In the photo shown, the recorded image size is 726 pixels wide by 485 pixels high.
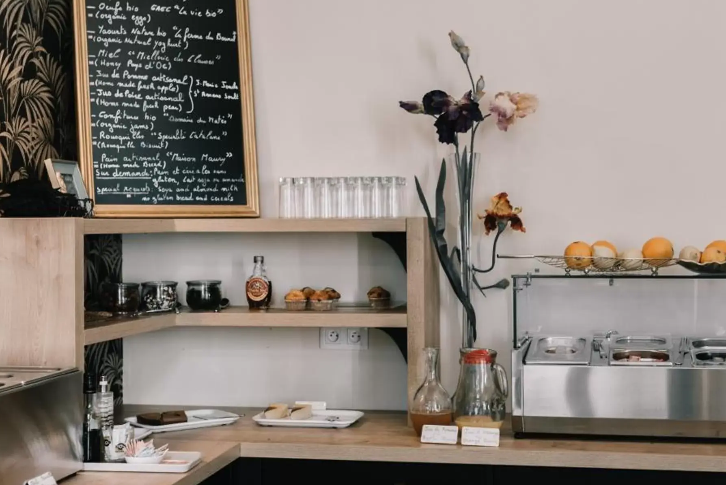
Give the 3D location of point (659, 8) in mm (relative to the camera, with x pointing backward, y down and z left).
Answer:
(-3008, -695, -881)

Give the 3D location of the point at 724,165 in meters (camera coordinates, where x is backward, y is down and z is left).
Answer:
(-2.96, -0.23, -1.06)

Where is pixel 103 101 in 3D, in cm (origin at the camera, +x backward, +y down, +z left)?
(-302, -41, 75)

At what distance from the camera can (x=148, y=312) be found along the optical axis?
2991 millimetres

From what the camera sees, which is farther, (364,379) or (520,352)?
(364,379)

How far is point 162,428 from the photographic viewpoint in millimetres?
2889

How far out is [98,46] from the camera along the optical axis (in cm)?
301

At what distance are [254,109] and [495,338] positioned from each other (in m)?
1.04

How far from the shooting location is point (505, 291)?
311 cm

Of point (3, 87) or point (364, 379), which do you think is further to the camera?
point (364, 379)

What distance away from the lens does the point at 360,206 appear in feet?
9.78

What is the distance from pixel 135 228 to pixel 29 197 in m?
0.34

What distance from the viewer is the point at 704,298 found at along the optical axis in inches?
116

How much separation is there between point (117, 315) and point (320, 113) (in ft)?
2.88

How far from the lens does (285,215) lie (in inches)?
120

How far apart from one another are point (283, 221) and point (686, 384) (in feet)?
3.89

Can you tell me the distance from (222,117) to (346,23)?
49 centimetres

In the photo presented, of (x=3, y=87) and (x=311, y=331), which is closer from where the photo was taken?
(x=3, y=87)

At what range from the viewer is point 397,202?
2.98 meters

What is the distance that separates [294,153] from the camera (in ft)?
10.7

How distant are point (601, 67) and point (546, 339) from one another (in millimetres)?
840
